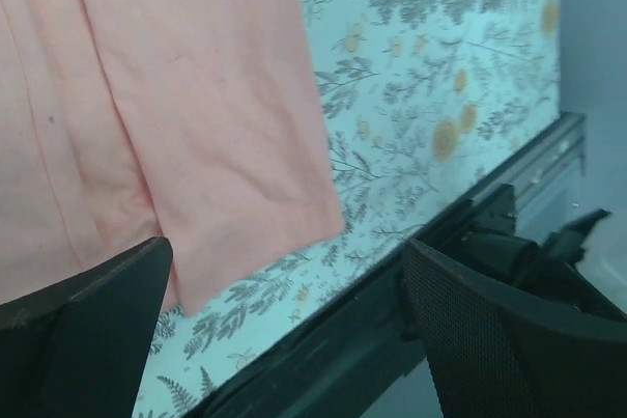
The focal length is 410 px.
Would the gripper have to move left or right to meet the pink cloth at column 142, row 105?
left
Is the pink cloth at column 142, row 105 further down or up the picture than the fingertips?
up
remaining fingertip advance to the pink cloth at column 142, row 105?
8.7 centimeters
